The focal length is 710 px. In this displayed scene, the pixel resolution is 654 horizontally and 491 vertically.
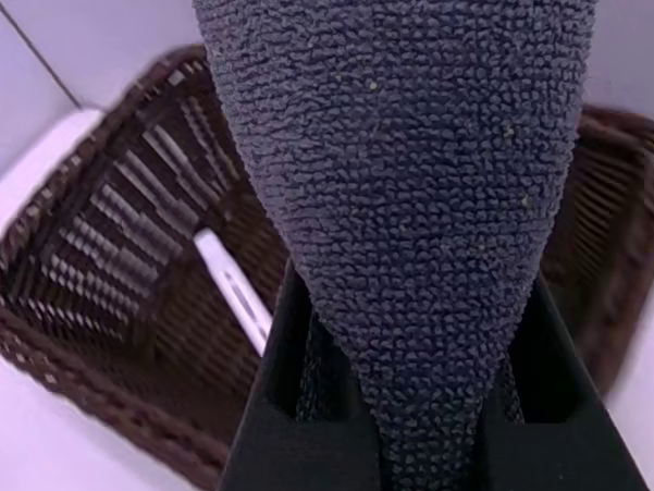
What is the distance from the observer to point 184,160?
1.478 ft

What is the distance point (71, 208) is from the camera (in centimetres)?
40.3

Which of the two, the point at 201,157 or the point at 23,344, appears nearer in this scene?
the point at 23,344

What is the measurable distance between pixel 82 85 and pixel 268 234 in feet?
0.784

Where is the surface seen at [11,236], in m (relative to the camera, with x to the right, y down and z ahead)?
(-0.172, -0.005, 0.387)

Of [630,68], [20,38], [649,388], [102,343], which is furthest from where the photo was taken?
[20,38]

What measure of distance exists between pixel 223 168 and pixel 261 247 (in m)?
0.059

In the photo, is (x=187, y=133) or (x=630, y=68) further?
(x=187, y=133)

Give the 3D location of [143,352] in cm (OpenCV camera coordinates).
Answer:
(-10.8, 6.3, 42.0)

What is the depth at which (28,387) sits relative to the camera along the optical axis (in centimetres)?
44.8

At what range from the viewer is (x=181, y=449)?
0.915 ft

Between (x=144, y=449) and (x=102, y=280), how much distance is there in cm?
15.4

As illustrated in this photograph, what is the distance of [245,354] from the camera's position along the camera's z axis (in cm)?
40.7

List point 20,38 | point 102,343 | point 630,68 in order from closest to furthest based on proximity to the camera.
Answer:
point 630,68 → point 102,343 → point 20,38

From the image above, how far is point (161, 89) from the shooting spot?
43.2 cm

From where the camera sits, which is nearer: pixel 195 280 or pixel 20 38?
pixel 195 280

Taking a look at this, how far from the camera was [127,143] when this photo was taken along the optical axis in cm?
42.5

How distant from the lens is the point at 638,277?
251 mm

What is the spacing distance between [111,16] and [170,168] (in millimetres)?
119

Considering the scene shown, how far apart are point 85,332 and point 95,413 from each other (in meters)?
0.102

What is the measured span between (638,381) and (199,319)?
0.246m

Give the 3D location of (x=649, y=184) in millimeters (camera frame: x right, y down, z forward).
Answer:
(123, -23, 268)

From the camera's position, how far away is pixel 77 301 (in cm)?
40.5
